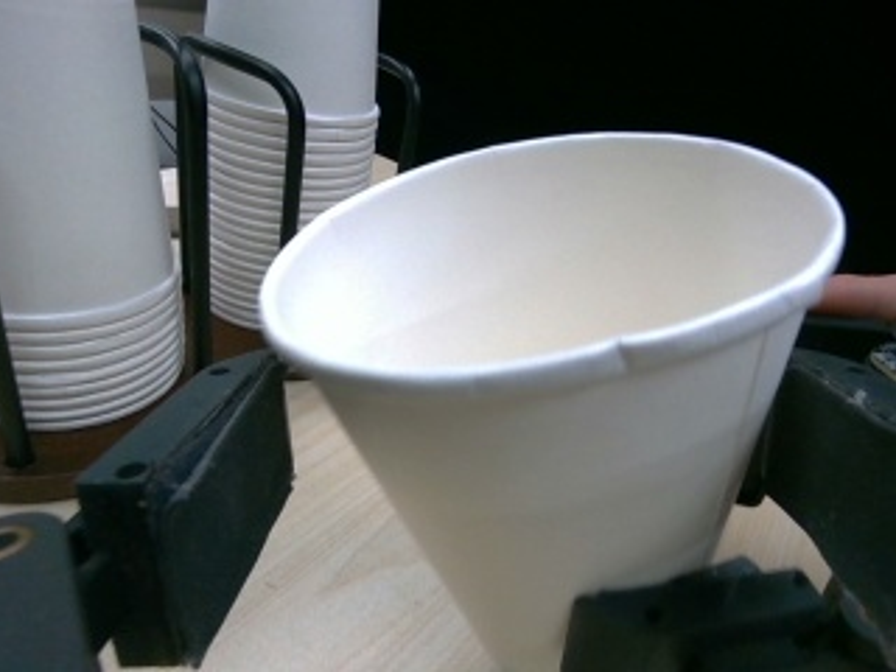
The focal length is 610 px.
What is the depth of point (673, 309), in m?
0.114
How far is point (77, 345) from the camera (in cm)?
18.9
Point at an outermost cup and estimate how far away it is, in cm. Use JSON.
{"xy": [533, 309], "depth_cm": 12.3}
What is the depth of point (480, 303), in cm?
12.1
